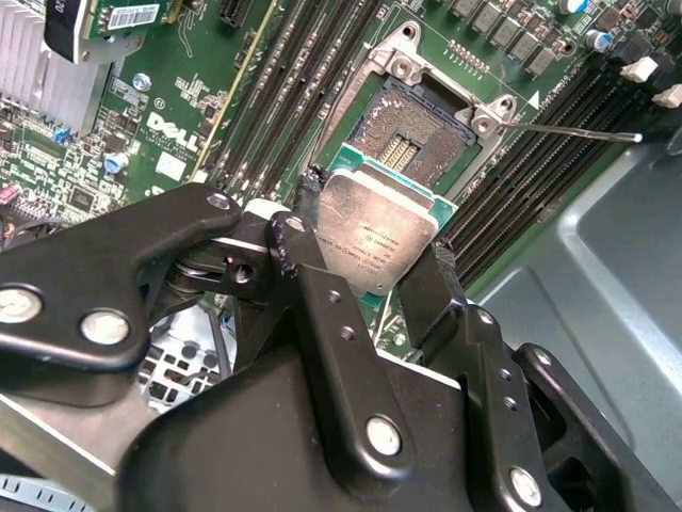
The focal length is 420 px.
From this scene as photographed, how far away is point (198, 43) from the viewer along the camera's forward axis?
0.611 ft

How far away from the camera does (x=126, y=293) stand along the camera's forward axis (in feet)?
0.228

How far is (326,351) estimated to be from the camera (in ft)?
0.242

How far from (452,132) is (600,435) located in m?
0.145

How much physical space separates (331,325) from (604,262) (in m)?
0.164

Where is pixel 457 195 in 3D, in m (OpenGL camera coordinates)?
(0.061, 0.030, -0.219)

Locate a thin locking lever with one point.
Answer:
(582, 134)

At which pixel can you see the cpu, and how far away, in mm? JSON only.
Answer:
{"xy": [373, 237], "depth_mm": 139}

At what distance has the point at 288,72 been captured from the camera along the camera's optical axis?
0.620 feet

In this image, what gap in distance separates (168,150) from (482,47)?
0.157 m

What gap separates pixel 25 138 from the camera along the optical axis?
0.213 meters

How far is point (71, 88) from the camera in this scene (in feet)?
0.617

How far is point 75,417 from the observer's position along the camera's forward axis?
5.9 cm

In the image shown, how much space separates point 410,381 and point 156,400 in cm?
24.3

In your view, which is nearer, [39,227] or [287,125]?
[287,125]

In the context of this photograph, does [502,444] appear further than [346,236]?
No

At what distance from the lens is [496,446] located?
74mm

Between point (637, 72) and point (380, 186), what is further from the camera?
point (637, 72)

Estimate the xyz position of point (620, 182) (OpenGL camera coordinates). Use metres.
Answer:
(0.138, 0.035, -0.204)
